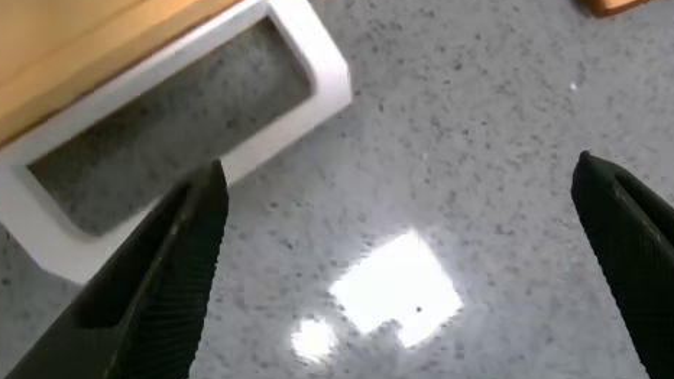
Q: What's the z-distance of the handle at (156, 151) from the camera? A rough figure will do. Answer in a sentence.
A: The distance from the camera to the handle at (156, 151) is 23 cm.
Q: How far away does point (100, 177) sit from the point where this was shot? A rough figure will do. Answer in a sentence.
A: The distance between the lens and point (100, 177) is 23 cm.
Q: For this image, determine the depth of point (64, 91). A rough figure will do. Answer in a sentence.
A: As far as I can tell, point (64, 91) is 16 cm from the camera.
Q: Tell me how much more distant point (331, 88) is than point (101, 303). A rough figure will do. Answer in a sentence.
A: Measured from the camera, point (331, 88) sits behind point (101, 303) by 12 cm.
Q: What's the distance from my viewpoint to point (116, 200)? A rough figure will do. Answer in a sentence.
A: Point (116, 200) appears at a camera distance of 23 cm.
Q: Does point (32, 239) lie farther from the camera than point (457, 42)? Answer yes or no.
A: no
